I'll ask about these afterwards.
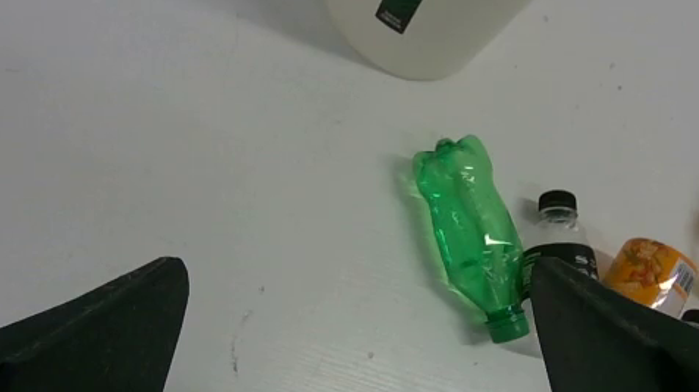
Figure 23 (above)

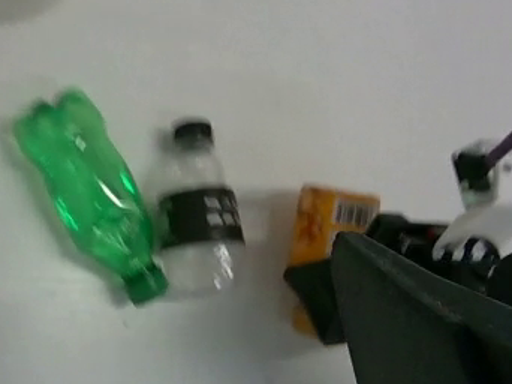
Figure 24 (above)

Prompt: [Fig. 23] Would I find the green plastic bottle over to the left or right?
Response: right

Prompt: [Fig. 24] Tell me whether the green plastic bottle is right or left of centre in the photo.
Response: left

